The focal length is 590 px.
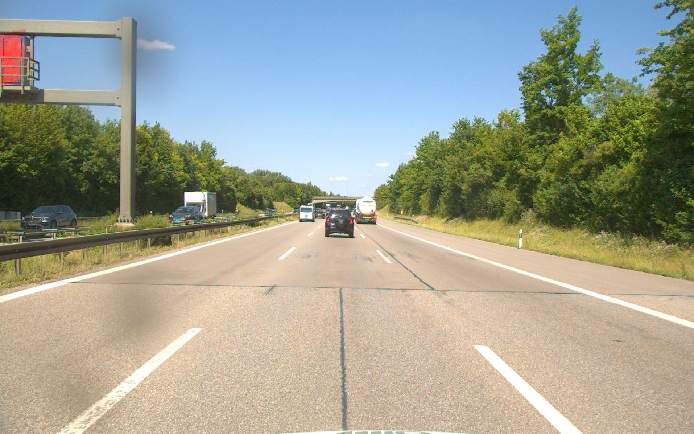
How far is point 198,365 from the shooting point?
5.68 metres

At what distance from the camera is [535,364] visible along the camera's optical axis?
5.99 meters

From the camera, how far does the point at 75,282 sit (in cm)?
1147

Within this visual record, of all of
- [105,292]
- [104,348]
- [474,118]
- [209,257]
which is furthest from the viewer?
[474,118]

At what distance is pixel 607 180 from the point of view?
29.2 m

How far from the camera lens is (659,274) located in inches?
643

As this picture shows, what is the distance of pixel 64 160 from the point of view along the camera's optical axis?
58.3 meters

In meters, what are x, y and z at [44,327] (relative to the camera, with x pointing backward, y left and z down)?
(-7.40, 3.81, 1.32)

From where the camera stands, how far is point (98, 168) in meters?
65.4

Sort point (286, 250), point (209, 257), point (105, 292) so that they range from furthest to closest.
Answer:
point (286, 250) → point (209, 257) → point (105, 292)

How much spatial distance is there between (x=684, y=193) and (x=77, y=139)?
201 feet

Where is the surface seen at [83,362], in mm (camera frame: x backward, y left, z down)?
(-5771, 2582, 1356)

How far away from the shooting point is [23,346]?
6.32 m

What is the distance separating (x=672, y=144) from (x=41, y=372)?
25979mm

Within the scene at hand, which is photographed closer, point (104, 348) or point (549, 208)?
point (104, 348)

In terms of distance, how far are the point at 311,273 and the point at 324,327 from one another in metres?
6.61

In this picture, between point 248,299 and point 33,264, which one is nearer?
point 248,299

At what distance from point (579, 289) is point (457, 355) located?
7058 mm

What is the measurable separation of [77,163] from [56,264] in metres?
62.0

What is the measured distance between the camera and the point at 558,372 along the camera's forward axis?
566 cm

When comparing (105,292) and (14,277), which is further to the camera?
(14,277)

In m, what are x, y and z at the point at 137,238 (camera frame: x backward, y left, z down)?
(-19.50, 6.94, 0.69)

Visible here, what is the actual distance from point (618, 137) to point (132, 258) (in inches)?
994
